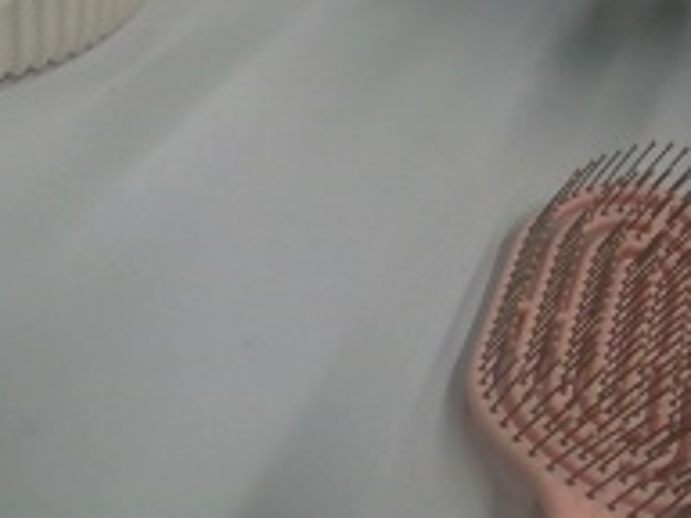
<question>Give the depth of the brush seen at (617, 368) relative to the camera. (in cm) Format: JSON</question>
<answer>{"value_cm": 21.4}</answer>
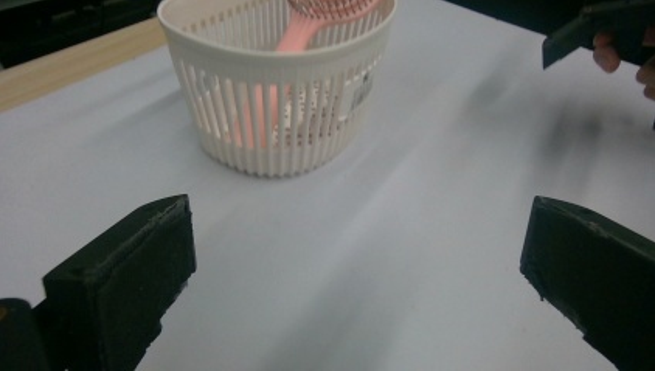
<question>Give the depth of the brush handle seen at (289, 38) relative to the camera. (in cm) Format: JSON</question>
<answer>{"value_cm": 23.2}</answer>
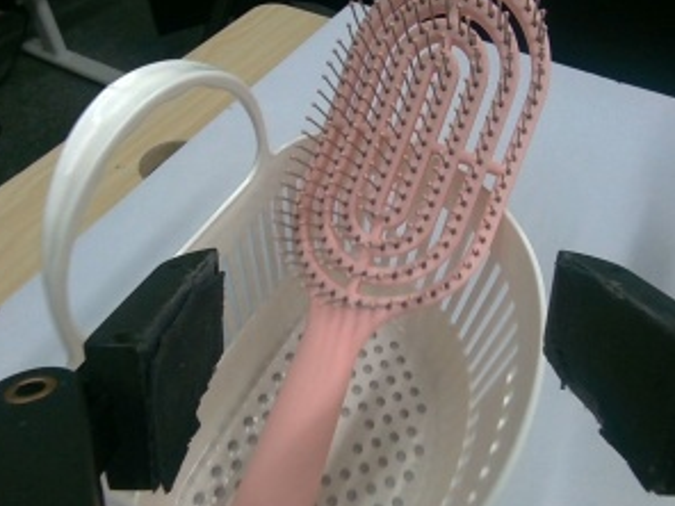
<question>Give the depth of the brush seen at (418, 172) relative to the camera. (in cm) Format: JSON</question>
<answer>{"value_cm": 16.2}</answer>
